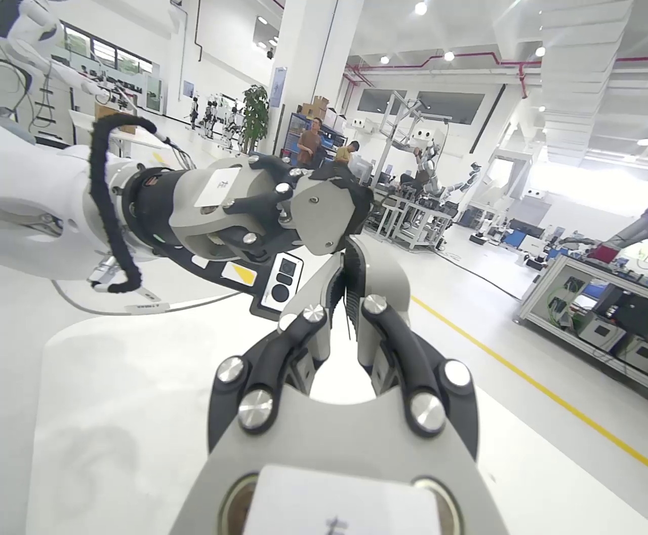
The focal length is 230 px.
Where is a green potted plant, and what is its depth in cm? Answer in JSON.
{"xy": [255, 114], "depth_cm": 497.4}
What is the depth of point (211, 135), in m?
6.179
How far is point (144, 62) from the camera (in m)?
5.360
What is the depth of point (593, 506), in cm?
34.2
